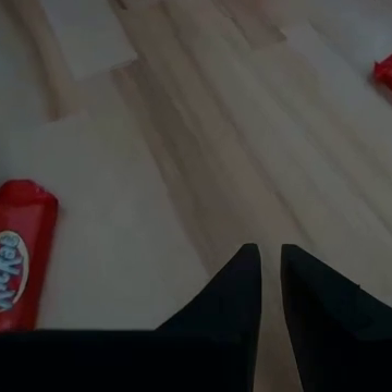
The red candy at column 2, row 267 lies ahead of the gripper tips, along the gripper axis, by four centimetres.
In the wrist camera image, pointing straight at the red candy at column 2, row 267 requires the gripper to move down.
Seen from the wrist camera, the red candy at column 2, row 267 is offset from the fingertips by twelve centimetres to the left.
